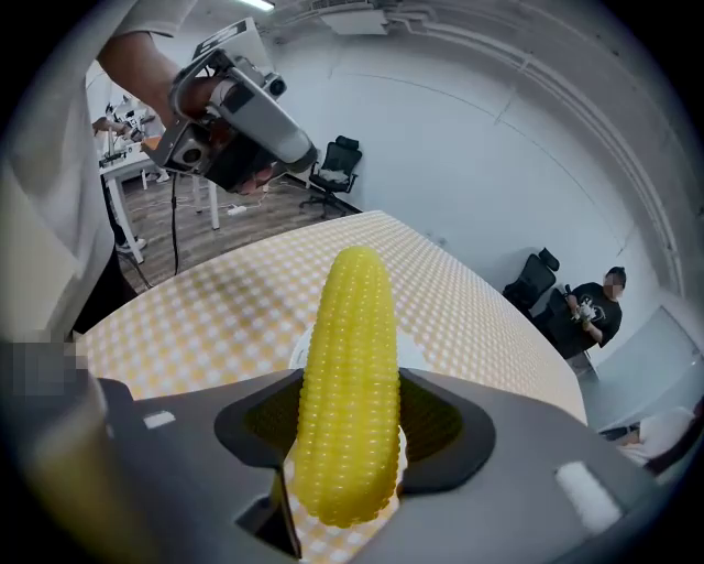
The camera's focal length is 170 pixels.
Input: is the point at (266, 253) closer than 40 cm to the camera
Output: yes
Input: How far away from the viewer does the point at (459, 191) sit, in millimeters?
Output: 1713 mm
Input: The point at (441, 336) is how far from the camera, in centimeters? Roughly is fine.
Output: 26 cm
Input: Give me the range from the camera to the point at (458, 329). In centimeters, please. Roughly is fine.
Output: 28 cm
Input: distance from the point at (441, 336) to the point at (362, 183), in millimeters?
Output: 2644 mm
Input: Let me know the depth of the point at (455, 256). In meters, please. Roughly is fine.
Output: 2.11 m
